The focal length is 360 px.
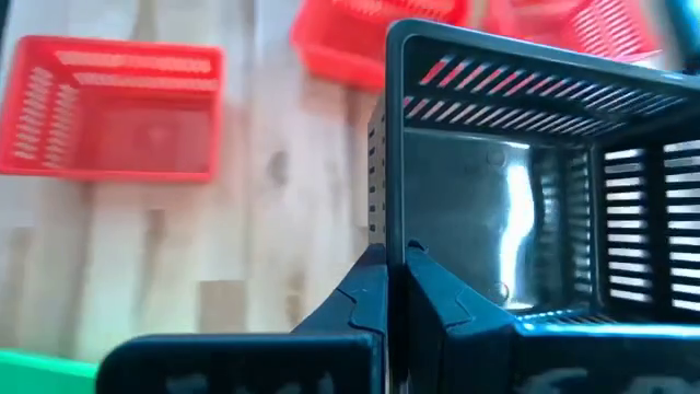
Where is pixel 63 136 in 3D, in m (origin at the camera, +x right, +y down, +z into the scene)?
(-0.254, -0.054, 0.304)

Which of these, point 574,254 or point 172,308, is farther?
point 172,308

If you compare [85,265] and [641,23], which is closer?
[85,265]

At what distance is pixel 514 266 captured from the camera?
19.2 centimetres

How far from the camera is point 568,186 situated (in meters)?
0.209

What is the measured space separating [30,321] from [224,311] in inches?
5.75

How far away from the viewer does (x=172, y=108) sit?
334 mm

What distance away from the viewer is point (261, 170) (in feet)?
1.093

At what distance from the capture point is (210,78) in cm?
31.2

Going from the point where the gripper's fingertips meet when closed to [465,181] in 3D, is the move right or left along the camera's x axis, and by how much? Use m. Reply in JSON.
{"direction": "right", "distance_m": 0.047}

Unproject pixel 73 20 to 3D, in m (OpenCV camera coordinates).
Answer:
(-0.277, -0.174, 0.344)

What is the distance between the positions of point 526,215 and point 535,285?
0.039m

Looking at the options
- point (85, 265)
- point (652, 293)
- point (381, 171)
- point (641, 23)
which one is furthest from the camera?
point (641, 23)

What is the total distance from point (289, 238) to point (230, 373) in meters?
0.290

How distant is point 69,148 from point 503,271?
361 mm

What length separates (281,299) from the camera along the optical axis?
30.6 cm

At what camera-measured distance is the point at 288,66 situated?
364 mm

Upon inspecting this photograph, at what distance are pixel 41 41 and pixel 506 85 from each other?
34.1cm

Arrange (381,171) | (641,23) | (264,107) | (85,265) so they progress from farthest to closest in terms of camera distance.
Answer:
(641,23) > (264,107) > (85,265) > (381,171)

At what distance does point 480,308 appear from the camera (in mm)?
66

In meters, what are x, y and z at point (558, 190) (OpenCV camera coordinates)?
(0.118, -0.004, 0.206)

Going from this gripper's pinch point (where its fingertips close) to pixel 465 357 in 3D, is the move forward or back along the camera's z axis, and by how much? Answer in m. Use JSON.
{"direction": "back", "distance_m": 0.055}

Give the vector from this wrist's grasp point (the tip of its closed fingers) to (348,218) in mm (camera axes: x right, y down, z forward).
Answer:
(-18, 0, 224)

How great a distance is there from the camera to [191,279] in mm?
300

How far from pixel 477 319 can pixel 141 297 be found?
30.9 cm

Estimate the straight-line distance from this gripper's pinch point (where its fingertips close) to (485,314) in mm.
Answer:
47

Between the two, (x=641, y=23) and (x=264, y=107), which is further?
(x=641, y=23)
